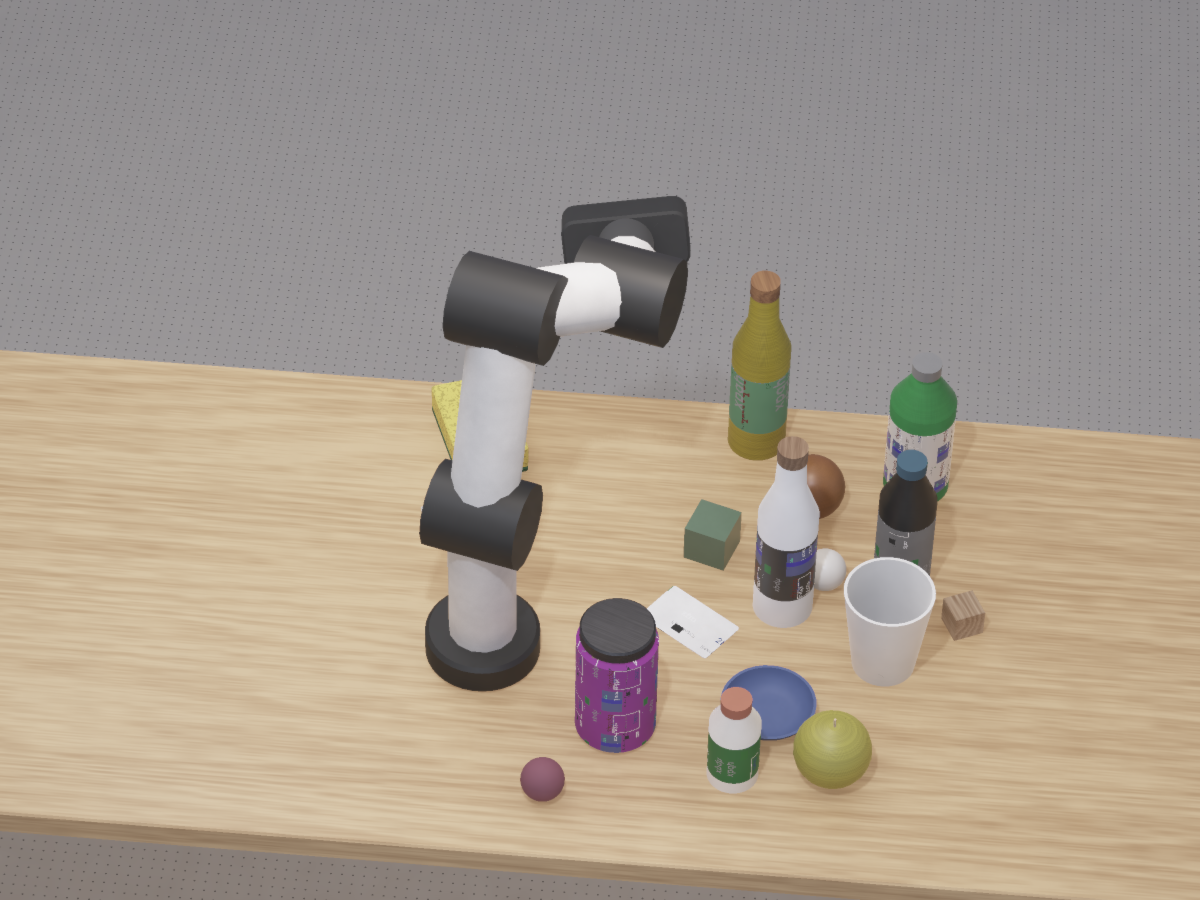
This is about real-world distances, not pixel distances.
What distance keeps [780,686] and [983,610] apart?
8.63 inches

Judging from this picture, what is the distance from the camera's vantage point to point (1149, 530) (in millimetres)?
4373

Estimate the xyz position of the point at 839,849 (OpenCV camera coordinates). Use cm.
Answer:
(22.8, 38.1, 408.7)

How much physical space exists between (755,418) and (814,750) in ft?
1.428

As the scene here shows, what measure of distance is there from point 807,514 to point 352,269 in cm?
145.7

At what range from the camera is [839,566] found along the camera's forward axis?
4.285m

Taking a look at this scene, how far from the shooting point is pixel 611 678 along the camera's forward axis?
407.6 centimetres

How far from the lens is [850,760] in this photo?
4.092 metres

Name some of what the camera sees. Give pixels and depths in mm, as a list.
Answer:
- bottle [760,374]: 4339 mm
- cup [887,618]: 4247 mm

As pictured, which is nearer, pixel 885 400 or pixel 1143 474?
pixel 1143 474

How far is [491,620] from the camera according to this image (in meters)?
4.171

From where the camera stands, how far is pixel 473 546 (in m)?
4.075

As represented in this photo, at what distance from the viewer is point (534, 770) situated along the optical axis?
13.438 feet

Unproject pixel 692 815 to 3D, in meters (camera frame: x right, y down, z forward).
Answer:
(0.089, 0.350, 4.113)

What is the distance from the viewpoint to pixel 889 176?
221.81 inches

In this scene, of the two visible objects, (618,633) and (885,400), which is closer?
(618,633)

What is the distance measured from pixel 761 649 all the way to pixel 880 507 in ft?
0.608
